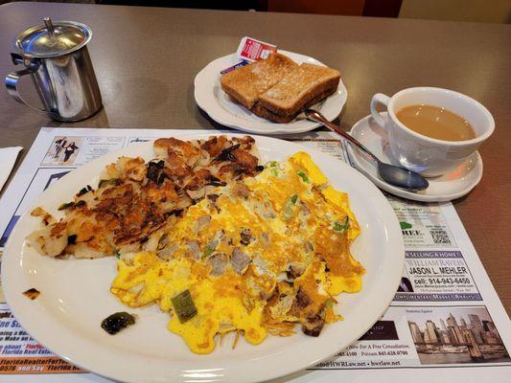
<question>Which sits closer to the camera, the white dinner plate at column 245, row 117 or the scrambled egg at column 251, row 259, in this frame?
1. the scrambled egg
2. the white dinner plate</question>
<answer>1</answer>
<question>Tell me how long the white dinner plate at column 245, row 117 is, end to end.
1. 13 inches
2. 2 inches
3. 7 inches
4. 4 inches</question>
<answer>3</answer>
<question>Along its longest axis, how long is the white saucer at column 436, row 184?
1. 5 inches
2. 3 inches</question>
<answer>1</answer>
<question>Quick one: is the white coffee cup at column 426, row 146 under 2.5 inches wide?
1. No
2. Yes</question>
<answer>1</answer>
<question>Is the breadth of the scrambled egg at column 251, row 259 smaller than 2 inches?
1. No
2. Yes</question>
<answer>1</answer>
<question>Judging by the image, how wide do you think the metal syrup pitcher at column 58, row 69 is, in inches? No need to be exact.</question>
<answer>4 inches.</answer>
